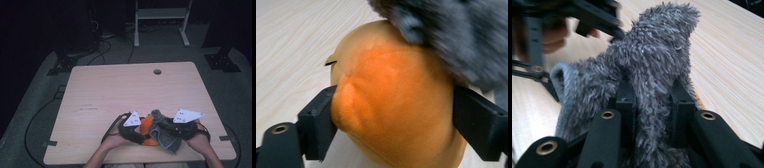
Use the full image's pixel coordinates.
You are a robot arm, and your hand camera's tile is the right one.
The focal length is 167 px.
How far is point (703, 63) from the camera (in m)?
0.307
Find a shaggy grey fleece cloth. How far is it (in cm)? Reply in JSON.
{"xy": [653, 65], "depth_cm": 8.2}
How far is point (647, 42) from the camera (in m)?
0.085
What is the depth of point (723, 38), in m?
0.367
